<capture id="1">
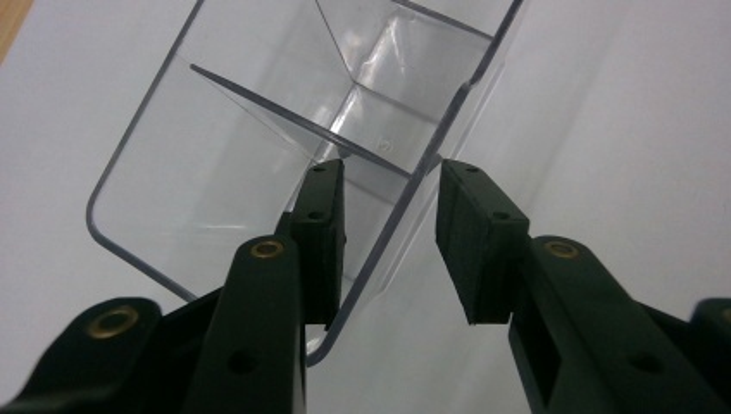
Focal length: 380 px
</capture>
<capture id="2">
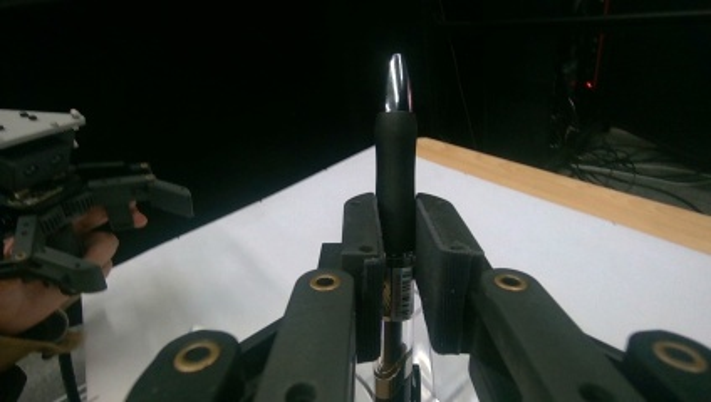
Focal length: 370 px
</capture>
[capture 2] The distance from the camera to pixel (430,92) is 141.5cm.
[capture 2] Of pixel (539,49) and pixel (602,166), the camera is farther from pixel (602,166).
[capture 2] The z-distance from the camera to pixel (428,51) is 136.0cm.
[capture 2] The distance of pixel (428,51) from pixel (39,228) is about 134.5cm.
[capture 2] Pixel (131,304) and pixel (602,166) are 199.1cm apart.
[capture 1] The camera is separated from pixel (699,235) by 15.3cm.
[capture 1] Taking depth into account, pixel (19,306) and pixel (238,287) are 21.7cm apart.
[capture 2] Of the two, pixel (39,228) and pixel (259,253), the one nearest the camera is pixel (39,228).
